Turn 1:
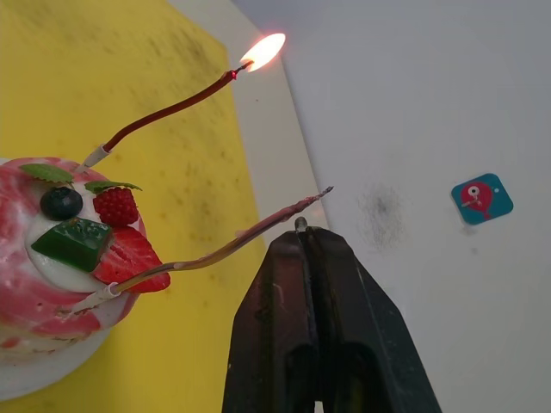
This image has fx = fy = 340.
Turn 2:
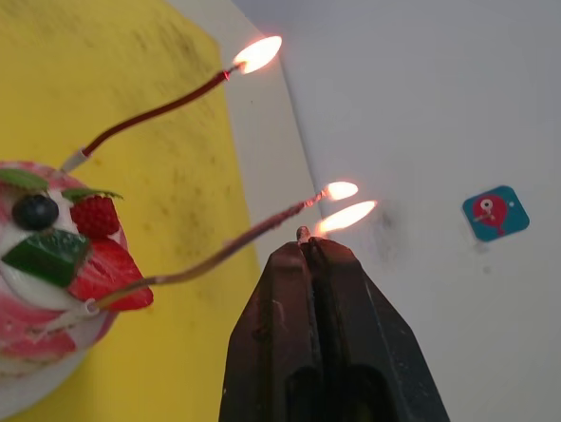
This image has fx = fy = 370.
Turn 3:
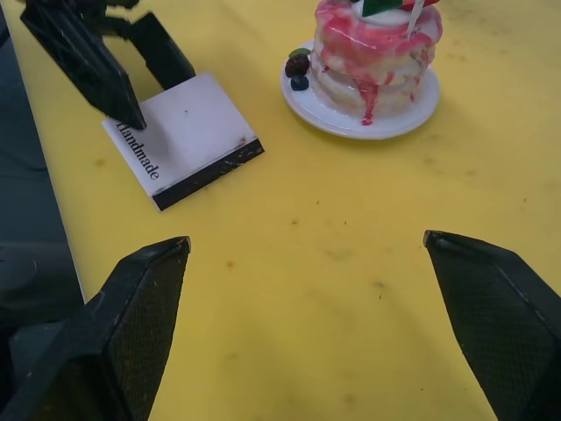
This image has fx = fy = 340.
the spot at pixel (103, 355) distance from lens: 2.2 inches
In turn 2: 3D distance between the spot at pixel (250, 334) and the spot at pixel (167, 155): 12.5 inches
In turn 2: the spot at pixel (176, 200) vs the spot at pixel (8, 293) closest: the spot at pixel (8, 293)
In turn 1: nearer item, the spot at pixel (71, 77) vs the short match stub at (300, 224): the short match stub at (300, 224)
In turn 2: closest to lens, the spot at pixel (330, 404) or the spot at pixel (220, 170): the spot at pixel (330, 404)
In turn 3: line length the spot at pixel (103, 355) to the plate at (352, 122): 8.8 inches
